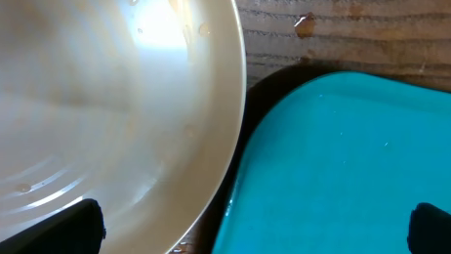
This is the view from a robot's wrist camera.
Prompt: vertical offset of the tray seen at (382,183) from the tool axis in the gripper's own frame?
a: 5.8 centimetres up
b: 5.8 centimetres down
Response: b

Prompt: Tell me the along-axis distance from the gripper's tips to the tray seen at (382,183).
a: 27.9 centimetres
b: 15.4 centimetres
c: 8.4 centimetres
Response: c

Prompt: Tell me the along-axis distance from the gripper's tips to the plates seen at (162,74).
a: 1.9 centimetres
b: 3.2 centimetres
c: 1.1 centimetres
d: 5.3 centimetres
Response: d

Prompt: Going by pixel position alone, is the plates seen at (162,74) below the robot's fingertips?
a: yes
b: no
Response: b

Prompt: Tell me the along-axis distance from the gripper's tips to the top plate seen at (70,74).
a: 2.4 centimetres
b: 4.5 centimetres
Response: b

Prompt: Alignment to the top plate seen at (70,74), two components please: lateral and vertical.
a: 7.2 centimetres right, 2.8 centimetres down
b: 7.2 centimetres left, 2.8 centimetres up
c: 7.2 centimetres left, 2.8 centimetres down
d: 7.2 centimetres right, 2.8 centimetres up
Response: b

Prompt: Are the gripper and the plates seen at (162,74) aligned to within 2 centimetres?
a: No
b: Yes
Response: a

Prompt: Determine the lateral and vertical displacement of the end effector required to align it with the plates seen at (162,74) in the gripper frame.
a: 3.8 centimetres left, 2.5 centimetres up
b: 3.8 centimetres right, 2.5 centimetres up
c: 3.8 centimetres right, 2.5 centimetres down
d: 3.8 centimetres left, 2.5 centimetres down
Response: a

